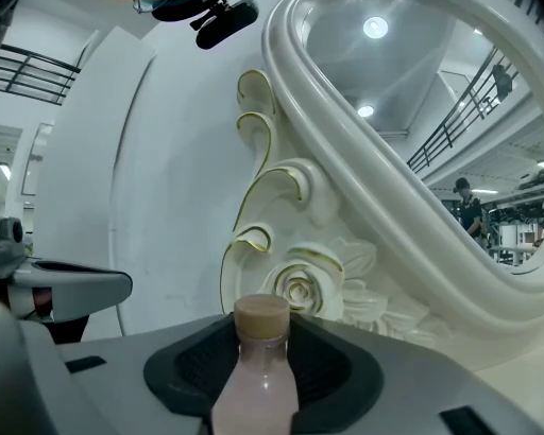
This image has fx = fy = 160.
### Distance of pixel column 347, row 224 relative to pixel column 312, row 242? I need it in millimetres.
Close to 31 mm.

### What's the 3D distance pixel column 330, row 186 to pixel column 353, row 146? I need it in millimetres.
33 mm or so.

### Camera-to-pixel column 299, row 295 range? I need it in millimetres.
It's 105 mm away.

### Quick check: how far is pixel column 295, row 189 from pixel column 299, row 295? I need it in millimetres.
It comes to 82 mm.

